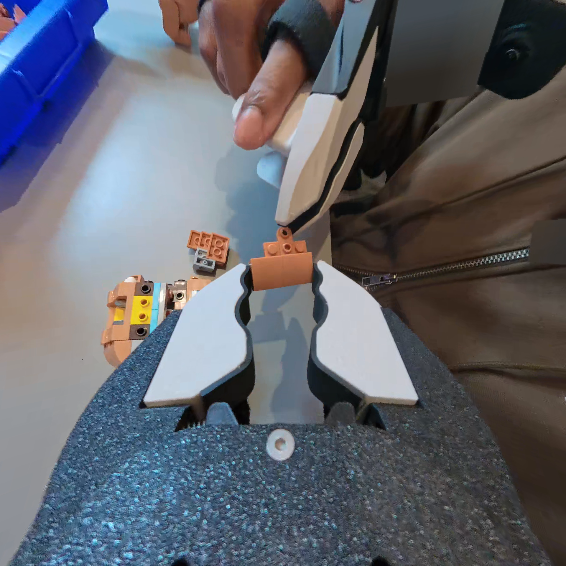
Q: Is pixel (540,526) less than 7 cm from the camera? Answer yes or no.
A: No.
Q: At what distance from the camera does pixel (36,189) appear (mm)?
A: 187 mm.
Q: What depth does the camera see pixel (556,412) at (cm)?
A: 14 cm.
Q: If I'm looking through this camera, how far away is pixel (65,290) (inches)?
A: 7 in.
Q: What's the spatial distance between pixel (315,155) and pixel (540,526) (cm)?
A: 26 cm.
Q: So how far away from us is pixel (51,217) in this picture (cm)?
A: 18 cm.
